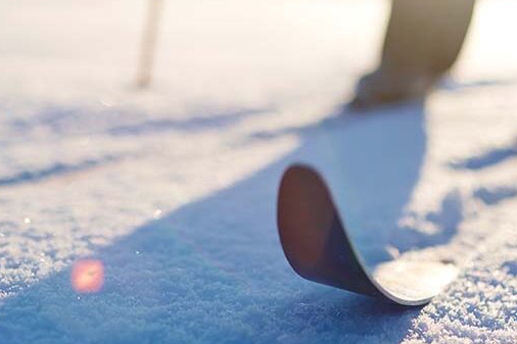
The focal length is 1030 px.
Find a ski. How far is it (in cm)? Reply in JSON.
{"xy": [338, 252], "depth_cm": 59.3}
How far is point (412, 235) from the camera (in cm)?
77.5
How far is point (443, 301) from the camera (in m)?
0.645
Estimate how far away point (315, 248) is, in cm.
60.3
